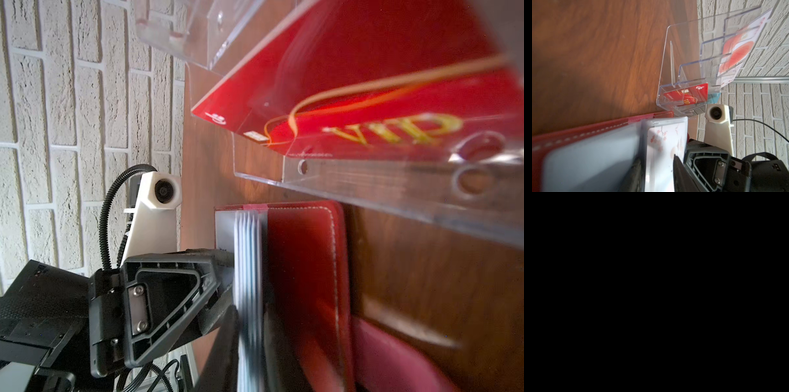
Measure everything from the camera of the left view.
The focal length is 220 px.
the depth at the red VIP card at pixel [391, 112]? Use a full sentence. The camera is separated from the red VIP card at pixel [391, 112] by 4.9 cm.
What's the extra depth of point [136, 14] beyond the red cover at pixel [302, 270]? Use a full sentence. Depth-wise, point [136, 14] exceeds the red cover at pixel [302, 270] by 34.2 cm.
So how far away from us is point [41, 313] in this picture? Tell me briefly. From the lens, point [41, 313] is about 16.4 cm away.
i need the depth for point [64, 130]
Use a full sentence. From where the picture was taken, point [64, 130] is about 42.2 cm away.
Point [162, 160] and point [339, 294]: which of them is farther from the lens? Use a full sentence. Measured from the camera, the farther of point [162, 160] and point [339, 294] is point [162, 160].
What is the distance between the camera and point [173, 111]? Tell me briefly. The depth of point [173, 111] is 51.3 cm.
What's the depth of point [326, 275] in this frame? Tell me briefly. The image puts point [326, 275] at a depth of 8.5 cm.
